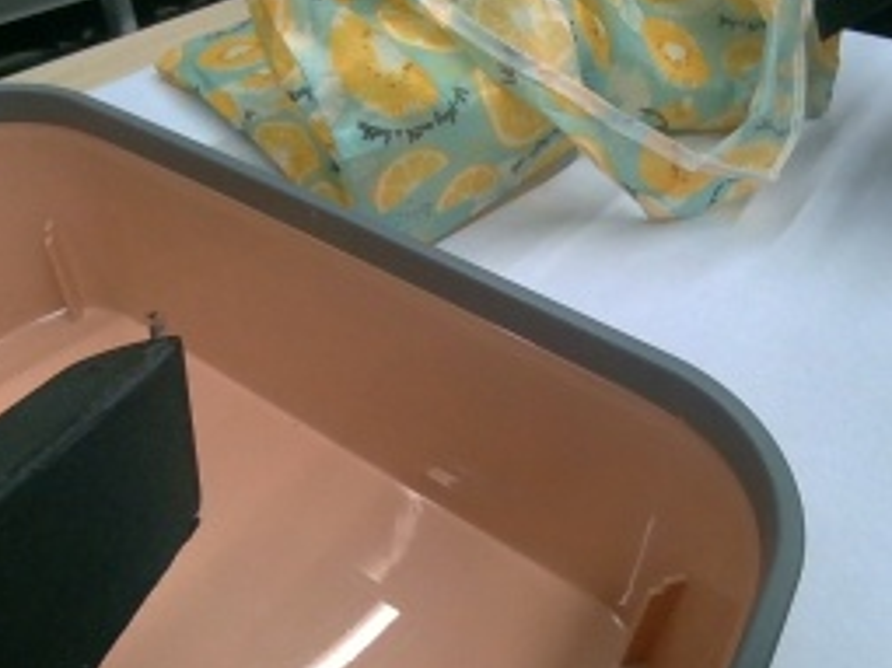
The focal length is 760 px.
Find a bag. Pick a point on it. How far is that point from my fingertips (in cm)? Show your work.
Where the fingertips would meet: at (558, 362), depth ≈ 11.4 cm
Bag: at (494, 36), depth ≈ 31.2 cm
Ahead = object depth - fingertip depth = 31.2 - 11.4 = 19.8 cm
Right of the fingertips ≈ -0.9 cm
Down from the fingertips ≈ -12.1 cm
Straight-line distance = √(ahead² + right² + down²) = √(19.8² + (-0.9)² + (-12.1)²) = 23.2 cm
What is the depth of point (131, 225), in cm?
25.0
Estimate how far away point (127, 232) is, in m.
0.254
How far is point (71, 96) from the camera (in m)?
0.236
